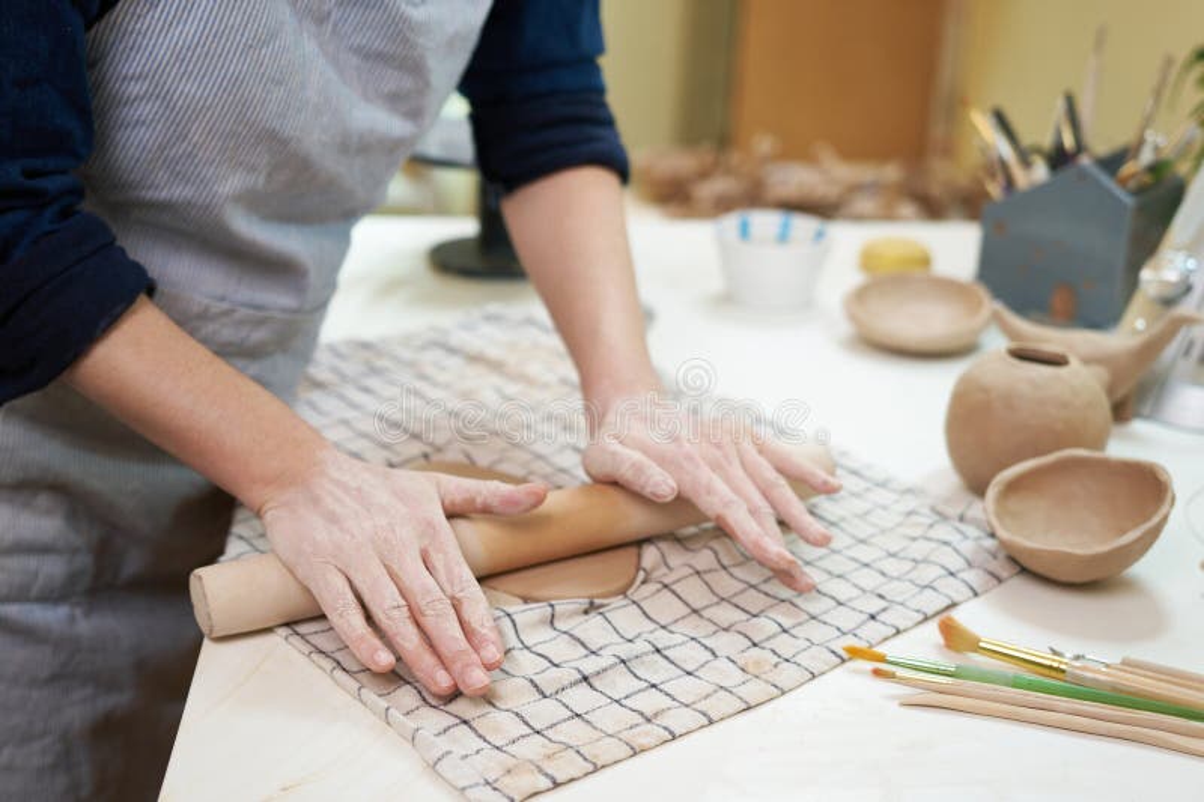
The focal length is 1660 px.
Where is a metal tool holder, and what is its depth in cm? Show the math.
Pixel: (1073, 243)
Endpoints: (988, 286), (1182, 190)
Apparent size = √((1182 − 988)² + (286 − 190)²) = 216 px
Actual size ≈ 18.7 cm
Distance = focal length × actual size ÷ apparent size = 1660 × 18.7 ÷ 216 = 143.7 cm
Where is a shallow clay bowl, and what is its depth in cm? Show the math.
Pixel: (1079, 513)
Endpoints: (988, 519), (1173, 504)
Apparent size = √((1173 − 988)² + (519 − 504)²) = 186 px
Actual size ≈ 11.9 cm
Distance = focal length × actual size ÷ apparent size = 1660 × 11.9 ÷ 186 = 106.2 cm
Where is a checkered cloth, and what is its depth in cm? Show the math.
Pixel: (625, 640)
Endpoints: (240, 513), (992, 586)
Apparent size = √((992 − 240)² + (586 − 513)²) = 756 px
Actual size ≈ 45.7 cm
Distance = focal length × actual size ÷ apparent size = 1660 × 45.7 ÷ 756 = 100.3 cm
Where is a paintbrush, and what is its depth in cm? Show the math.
Pixel: (1093, 80)
Endpoints: (1084, 134), (1100, 26)
Apparent size = √((1100 − 1084)² + (134 − 26)²) = 109 px
Actual size ≈ 10.1 cm
Distance = focal length × actual size ÷ apparent size = 1660 × 10.1 ÷ 109 = 153.8 cm
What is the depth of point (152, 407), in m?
0.994
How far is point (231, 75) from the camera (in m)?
1.023
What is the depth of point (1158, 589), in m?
1.034
